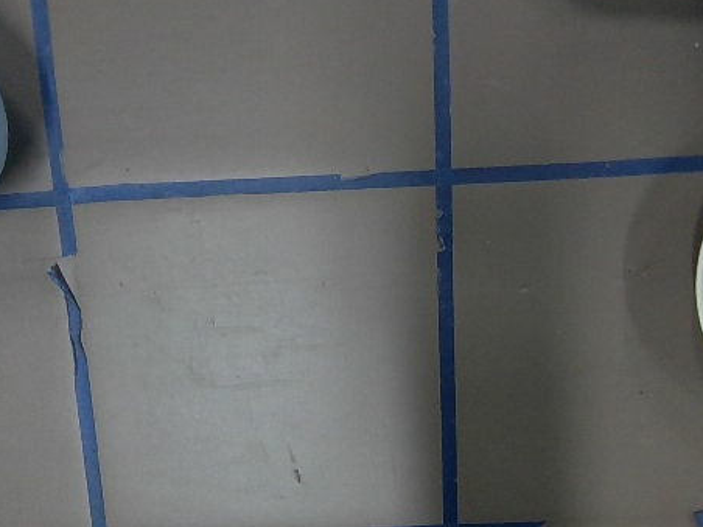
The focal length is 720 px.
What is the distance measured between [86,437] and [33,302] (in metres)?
0.097

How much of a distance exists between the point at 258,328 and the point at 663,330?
0.864 feet

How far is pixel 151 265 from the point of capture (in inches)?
18.37

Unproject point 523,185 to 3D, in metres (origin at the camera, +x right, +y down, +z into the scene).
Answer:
(0.108, -0.049, 0.459)

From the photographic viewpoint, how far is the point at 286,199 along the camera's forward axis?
1.513 ft

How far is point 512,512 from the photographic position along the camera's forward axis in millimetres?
484

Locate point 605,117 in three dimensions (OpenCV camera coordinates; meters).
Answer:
(0.157, -0.090, 0.453)

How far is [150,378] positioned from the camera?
1.560ft

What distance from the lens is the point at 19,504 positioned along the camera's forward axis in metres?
0.487

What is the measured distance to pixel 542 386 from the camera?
1.555 feet

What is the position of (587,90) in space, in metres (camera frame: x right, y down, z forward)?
(0.145, -0.106, 0.452)

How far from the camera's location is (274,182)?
0.460 meters

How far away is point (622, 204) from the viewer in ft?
1.508

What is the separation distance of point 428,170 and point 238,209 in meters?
0.123

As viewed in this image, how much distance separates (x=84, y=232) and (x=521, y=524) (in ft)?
1.150

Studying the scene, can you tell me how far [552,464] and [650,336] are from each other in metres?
0.106

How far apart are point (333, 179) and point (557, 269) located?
15.5cm

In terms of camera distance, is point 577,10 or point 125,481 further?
point 125,481

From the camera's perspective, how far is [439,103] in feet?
1.488

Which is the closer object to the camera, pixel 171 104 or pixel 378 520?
pixel 171 104

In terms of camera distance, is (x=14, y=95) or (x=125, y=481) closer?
(x=14, y=95)
